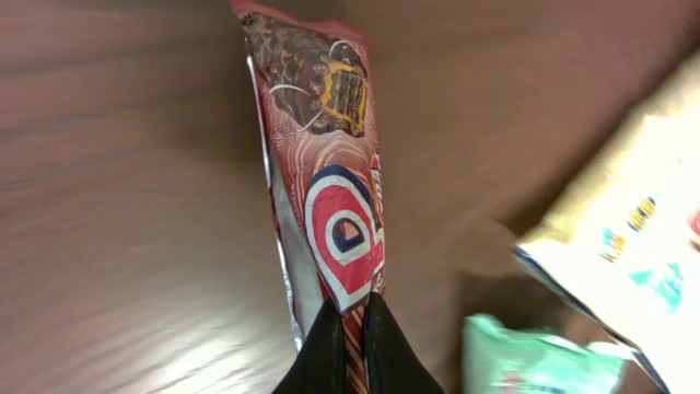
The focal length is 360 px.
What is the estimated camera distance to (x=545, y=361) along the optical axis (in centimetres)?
16.9

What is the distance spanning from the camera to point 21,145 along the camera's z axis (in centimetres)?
12.9

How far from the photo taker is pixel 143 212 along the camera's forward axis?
0.14 metres

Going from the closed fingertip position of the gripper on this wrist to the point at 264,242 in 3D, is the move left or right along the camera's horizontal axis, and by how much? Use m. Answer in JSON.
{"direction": "left", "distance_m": 0.036}

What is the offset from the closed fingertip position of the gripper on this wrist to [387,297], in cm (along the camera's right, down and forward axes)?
(2.0, 1.5, 7.9)

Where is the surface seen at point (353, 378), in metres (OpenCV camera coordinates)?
(0.002, 0.039, 0.076)

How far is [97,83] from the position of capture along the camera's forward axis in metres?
0.13

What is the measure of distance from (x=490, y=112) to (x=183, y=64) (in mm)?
142

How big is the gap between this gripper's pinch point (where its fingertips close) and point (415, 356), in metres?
0.03

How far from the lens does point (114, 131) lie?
0.445ft

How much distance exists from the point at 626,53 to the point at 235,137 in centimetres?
21.3

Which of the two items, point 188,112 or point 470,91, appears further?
point 470,91

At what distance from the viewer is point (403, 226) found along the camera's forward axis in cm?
17.1

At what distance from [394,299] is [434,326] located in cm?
2.9

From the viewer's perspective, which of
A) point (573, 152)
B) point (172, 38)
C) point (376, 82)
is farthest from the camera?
point (573, 152)

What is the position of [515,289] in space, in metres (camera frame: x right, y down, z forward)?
(0.092, 0.051, 0.192)

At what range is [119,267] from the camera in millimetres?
142

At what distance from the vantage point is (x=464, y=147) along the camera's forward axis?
0.17 meters

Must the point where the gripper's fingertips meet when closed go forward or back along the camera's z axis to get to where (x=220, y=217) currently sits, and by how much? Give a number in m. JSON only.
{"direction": "forward", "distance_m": 0.055}

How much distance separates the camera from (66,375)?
14.2 centimetres

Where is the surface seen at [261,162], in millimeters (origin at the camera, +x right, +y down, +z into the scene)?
(-36, -14, 151)

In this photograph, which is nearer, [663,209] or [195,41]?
[195,41]

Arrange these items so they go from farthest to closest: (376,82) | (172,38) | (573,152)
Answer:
(573,152)
(376,82)
(172,38)

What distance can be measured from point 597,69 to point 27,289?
28.4 centimetres

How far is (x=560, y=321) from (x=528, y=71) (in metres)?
0.14

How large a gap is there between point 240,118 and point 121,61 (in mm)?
47
